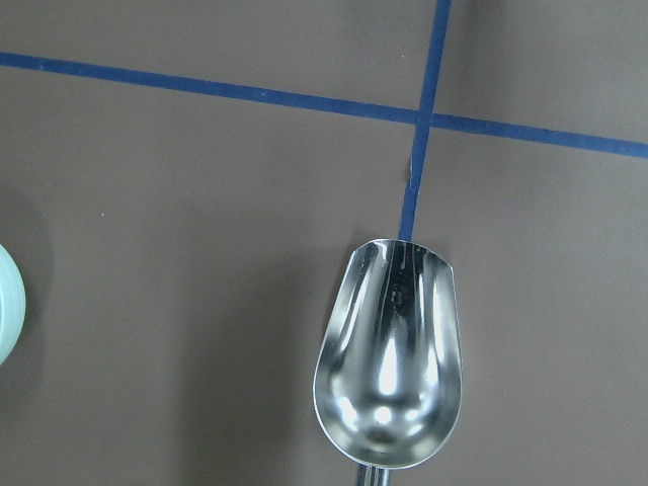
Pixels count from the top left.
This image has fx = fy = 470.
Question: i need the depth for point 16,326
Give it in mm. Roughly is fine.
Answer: Around 346 mm.

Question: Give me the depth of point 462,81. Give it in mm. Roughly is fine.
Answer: Around 334 mm.

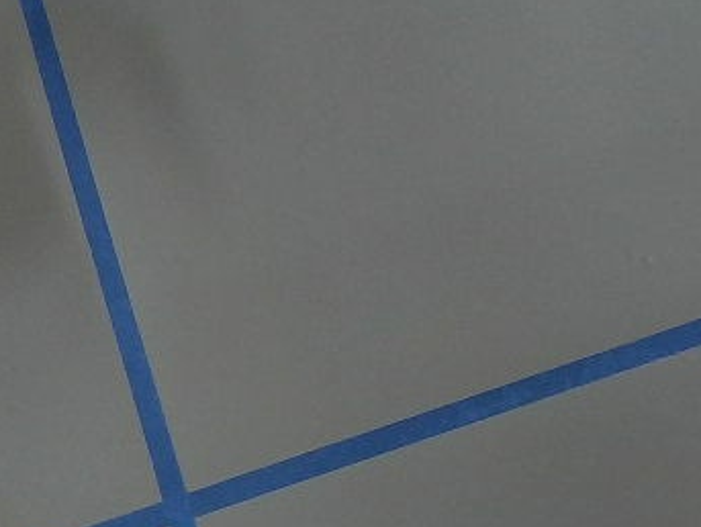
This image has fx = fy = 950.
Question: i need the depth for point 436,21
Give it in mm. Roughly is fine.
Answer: Around 395 mm.

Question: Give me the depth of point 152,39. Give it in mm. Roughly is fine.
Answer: Around 406 mm.

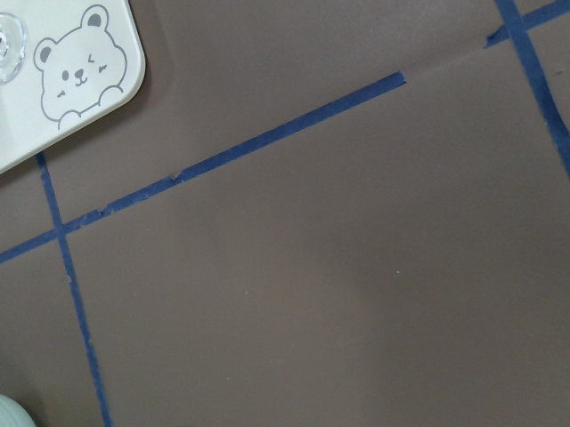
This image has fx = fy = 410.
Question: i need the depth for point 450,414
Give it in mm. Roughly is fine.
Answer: Around 268 mm.

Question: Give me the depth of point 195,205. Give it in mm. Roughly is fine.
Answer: Around 333 mm.

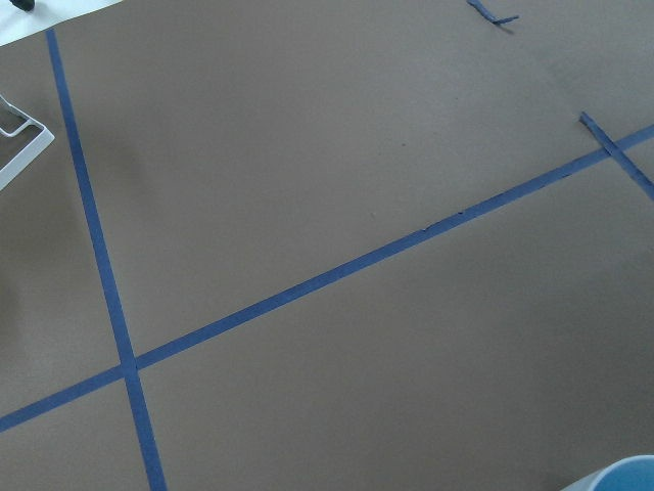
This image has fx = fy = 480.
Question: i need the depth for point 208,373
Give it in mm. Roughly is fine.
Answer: Around 324 mm.

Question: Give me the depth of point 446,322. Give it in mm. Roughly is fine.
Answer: Around 324 mm.

